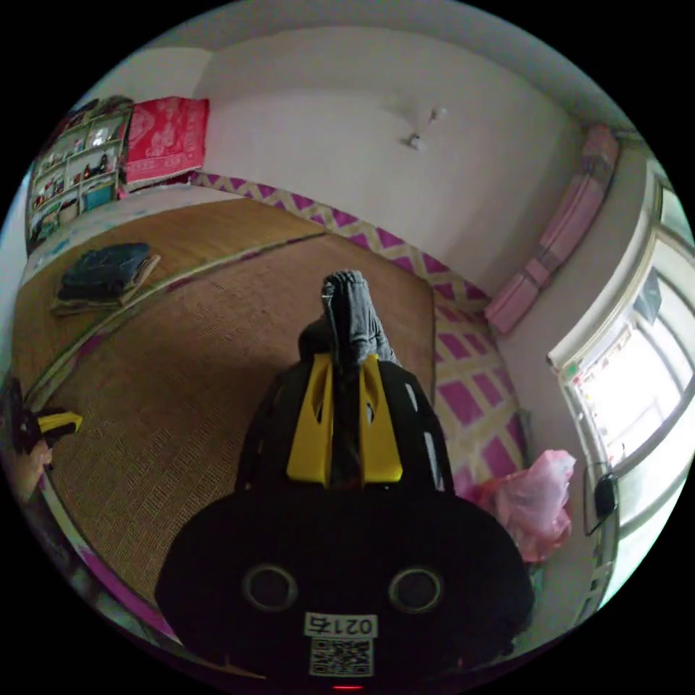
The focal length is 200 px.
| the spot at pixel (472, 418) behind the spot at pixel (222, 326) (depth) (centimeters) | 20.0 |
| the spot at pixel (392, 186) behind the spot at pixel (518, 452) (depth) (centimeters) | 67.4 |
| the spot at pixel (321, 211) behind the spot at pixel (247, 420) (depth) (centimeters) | 124.1 |
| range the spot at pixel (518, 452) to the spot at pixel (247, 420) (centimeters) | 112.4 |
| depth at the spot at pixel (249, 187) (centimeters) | 161.4 |
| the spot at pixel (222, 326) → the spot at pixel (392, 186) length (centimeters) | 175.1 |
